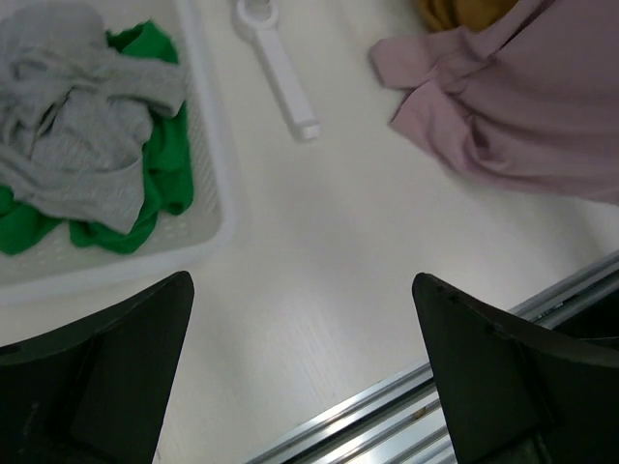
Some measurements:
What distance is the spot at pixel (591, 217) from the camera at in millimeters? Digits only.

562

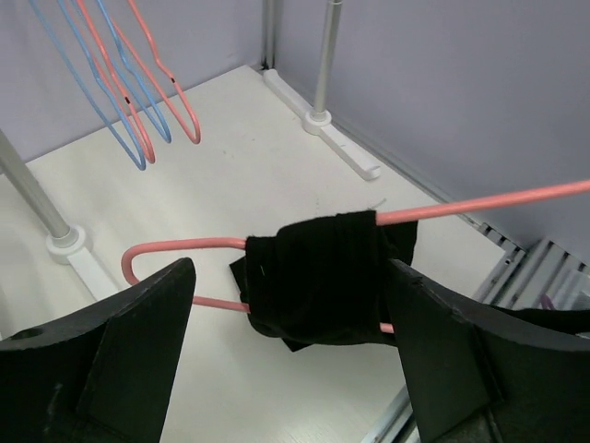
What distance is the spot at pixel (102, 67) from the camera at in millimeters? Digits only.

626

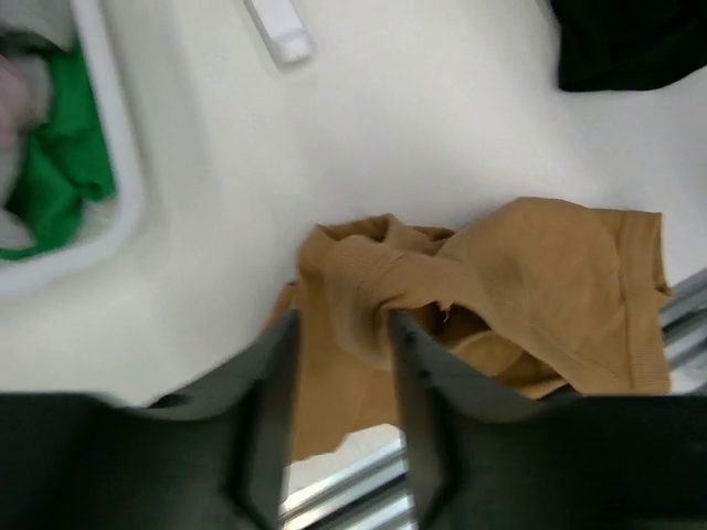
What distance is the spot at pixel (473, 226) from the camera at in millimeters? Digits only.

313

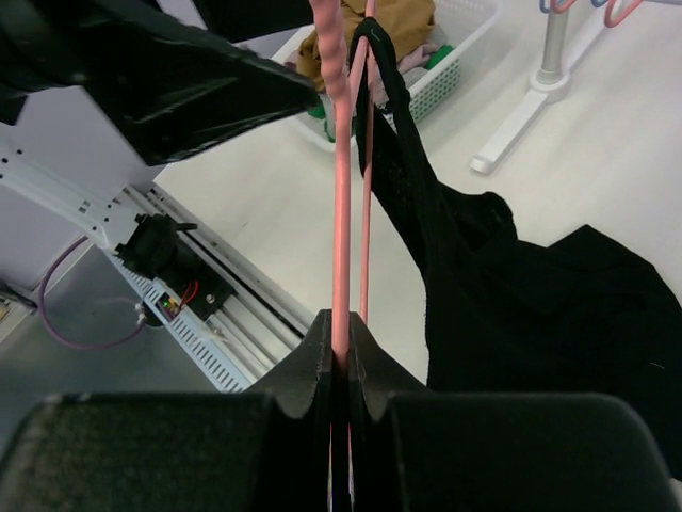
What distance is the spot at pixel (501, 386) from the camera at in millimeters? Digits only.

460

